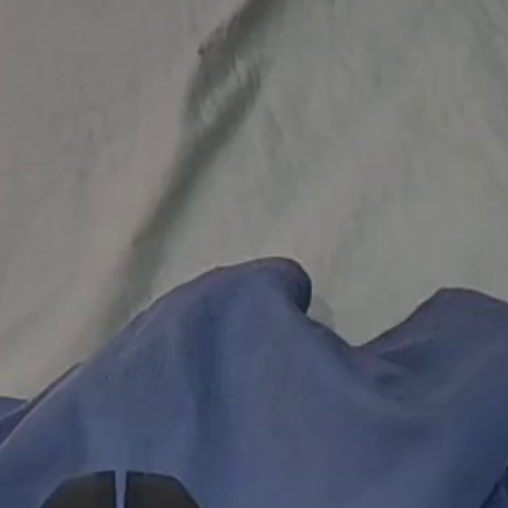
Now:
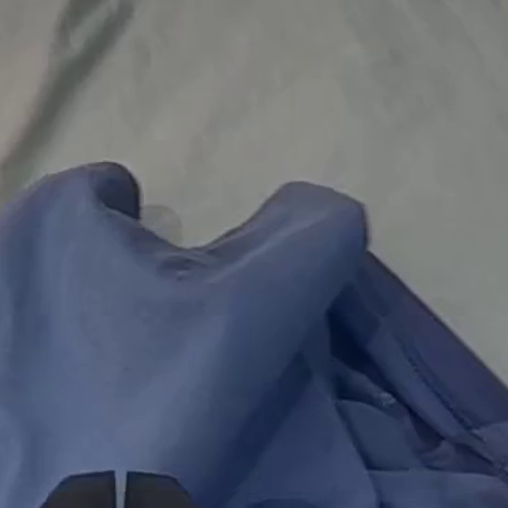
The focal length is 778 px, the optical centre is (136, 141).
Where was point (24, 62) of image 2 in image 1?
[147, 129]
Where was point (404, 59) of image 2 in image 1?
out of view
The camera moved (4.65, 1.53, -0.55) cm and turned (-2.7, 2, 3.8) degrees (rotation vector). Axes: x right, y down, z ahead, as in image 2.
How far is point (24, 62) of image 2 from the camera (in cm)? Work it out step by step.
In image 1: (147, 129)
Lens distortion: small
Without the rotation = (147, 129) rotated by (2.7, -2, -3.8) degrees = (118, 92)
Disparity in x = 118 - 24 = 94 px
Pixels from centre = 118 - 136 = -18 px
Depth = (focal length · move right - pixels from centre · move ahead) / disparity = (778 · 4.65 - (-18) · (-0.55)) / 94 = (3617.7 - 9.9) / 94 = 3607.8 / 94 = 38.4 cm
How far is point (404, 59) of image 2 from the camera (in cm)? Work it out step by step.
In image 1: out of view, so can't triangulate
Depth ≈ 29.1 cm
